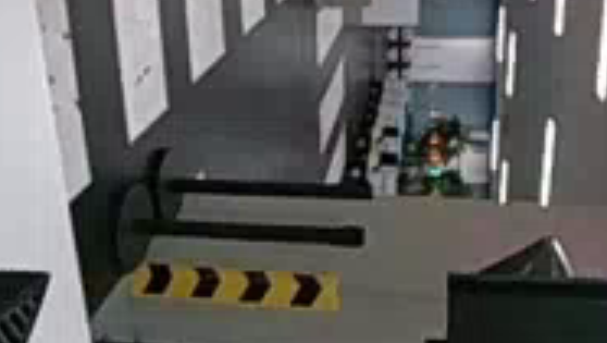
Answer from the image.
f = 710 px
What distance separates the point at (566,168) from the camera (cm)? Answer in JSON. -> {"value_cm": 794.9}
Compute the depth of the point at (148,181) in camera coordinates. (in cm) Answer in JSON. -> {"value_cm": 289.2}
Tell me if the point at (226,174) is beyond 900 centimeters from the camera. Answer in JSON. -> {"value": false}
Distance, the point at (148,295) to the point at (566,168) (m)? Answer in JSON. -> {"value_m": 6.272}
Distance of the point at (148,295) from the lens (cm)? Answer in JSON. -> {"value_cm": 278.8}
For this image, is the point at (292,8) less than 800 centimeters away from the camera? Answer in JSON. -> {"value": true}
